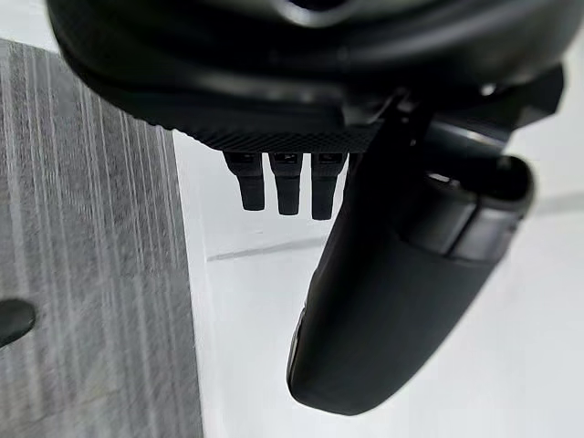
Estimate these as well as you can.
1. Check: point (282,251) nearer than 0.6 m to camera? Return a boolean.
True
2. Check: point (329,361) nearer than 0.098 m to camera? Return a boolean.
True
3. Check: point (88,245) nearer than 0.32 m to camera? Return a boolean.
False
4. Check: point (34,123) nearer than 1 m to camera? Return a boolean.
True
5. Check: point (301,338) nearer than 0.049 m to camera? Return a boolean.
False
6. Check: point (328,391) nearer than 0.051 m to camera? Return a boolean.
False
